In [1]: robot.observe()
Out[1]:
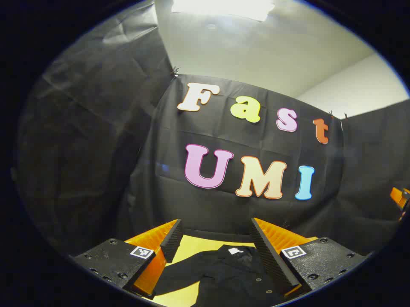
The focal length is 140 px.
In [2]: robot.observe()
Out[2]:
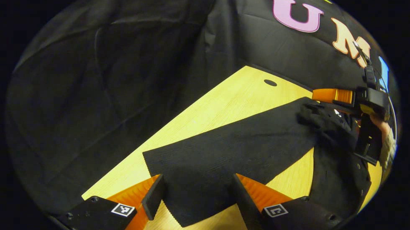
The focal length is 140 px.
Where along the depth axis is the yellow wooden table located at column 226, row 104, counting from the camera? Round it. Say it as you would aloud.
Twenty-six centimetres.

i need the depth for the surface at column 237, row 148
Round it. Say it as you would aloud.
Eighteen centimetres.

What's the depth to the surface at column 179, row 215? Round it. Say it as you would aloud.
Ten centimetres.

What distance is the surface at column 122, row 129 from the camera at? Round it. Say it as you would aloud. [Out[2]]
Thirty-seven centimetres.

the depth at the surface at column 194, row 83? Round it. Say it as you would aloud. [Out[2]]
Seventy-four centimetres.

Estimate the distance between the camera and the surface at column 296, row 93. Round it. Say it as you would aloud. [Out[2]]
Thirty-nine centimetres.

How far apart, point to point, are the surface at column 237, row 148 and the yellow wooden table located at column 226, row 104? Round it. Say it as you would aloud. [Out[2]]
Eleven centimetres.

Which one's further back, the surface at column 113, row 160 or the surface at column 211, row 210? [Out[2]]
The surface at column 113, row 160.

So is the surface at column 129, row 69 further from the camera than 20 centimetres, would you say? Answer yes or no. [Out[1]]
Yes.

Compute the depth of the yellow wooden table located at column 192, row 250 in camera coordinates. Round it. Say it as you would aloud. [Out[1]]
Forty-eight centimetres.

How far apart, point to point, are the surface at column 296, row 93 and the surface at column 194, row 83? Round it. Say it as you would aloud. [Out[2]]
Fifty-four centimetres.

